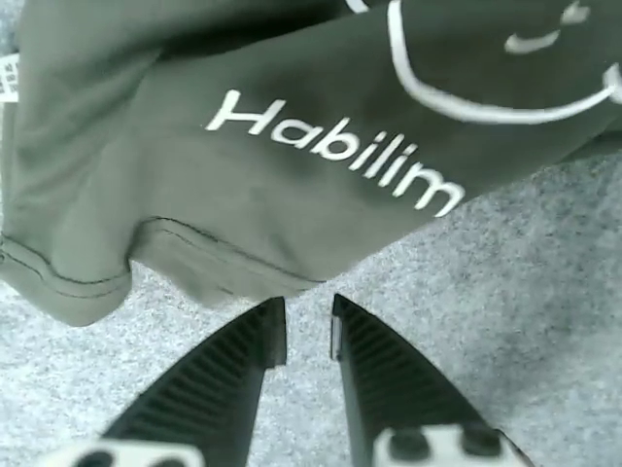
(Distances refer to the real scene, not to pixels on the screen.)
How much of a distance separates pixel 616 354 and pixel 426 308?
0.111 metres

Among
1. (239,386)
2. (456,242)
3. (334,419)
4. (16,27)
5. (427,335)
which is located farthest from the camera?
(334,419)

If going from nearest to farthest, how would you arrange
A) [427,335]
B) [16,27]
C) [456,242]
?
1. [16,27]
2. [456,242]
3. [427,335]

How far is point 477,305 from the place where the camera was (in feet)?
0.674

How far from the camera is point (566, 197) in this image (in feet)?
0.596

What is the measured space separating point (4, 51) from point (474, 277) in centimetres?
19.8

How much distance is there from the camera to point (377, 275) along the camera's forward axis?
0.193 meters

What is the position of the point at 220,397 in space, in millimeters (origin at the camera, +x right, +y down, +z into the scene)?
(-19, 34, 92)

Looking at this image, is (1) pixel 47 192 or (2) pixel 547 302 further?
(2) pixel 547 302

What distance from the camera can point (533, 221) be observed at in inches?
7.32

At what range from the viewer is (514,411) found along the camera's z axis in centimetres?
24.1

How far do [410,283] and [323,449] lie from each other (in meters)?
0.114

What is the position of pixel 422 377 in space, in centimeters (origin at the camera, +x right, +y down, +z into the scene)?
(2.5, 3.1, 9.7)

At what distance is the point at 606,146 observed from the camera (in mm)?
166

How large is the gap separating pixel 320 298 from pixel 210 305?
0.160ft

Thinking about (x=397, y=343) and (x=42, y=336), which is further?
(x=42, y=336)

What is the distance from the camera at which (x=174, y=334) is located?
201 millimetres

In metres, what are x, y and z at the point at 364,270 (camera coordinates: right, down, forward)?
(0.024, 0.016, 0.192)

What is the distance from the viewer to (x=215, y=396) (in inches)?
3.64

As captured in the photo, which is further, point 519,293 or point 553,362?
point 553,362

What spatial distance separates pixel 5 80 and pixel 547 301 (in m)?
0.234

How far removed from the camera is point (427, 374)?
0.322ft
